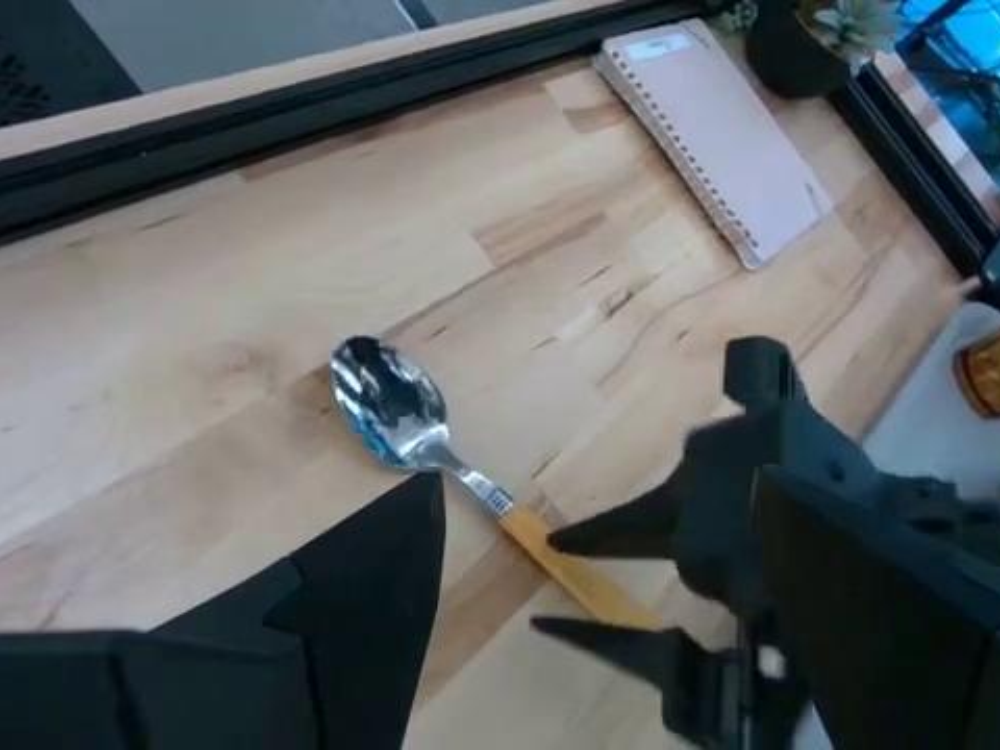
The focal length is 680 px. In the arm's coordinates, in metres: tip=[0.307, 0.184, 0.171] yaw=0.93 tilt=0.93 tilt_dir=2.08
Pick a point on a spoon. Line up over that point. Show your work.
Spoon: pixel (417, 426)
Going straight down, the gripper lands at: (332, 627)
Error right in the picture ~ 0.023 m
Error up in the picture ~ 0.082 m
Picture right, in the arm's axes = (cos(yaw), sin(yaw)) = (cos(0.93), sin(0.93)) = (0.598, 0.802)
Picture up, in the arm's axes = (-sin(yaw), cos(yaw)) = (-0.802, 0.598)
Move = error right * picture right + error up * picture up = 0.023 * (0.598, 0.802) + 0.082 * (-0.802, 0.598) = (-0.052, 0.067) m
New position = tip + move = (0.307, 0.184) + (-0.052, 0.067) = (0.255, 0.251) m
Length of the move = sqrt((-0.052)**2 + 0.067**2) = 0.085 m
Lined up to begin with (within 0.02 m)? 0.085 >= 0.02, so no
